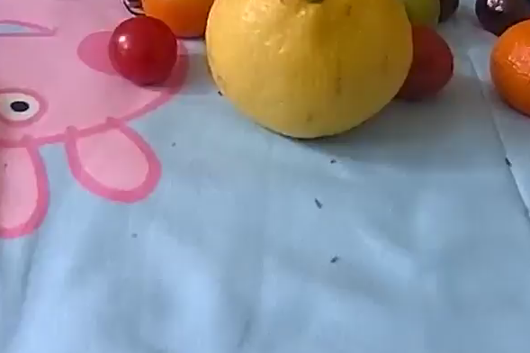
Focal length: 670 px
Q1. Of the dark fruit located at x=503, y=4 and the small red tomato located at x=143, y=45, how many sit further right in the photo than the small red tomato located at x=143, y=45: none or one?
A1. one

Q2. Which way would a fan aimed from the yellow fruit located at x=308, y=29 at the small red tomato located at x=143, y=45 push the air, right or left as seen by the camera?
A2. left

Q3. If things can only be pushed rightward in the camera's view, which of the yellow fruit located at x=308, y=29 or the dark fruit located at x=503, y=4 should be pushed to widen the gap between them?
A3. the dark fruit

Q4. Towing the dark fruit located at x=503, y=4 and the yellow fruit located at x=308, y=29 away from the lens together, is the dark fruit located at x=503, y=4 the trailing one?
A4. no

Q5. Using a depth slice that isolates whichever of the dark fruit located at x=503, y=4 and the yellow fruit located at x=308, y=29 is nearer, would the slice exclude the yellow fruit located at x=308, y=29?
A5. no

Q6. At the same range, which of the yellow fruit located at x=308, y=29 or the small red tomato located at x=143, y=45 would return fewer points to a depth camera?
A6. the small red tomato

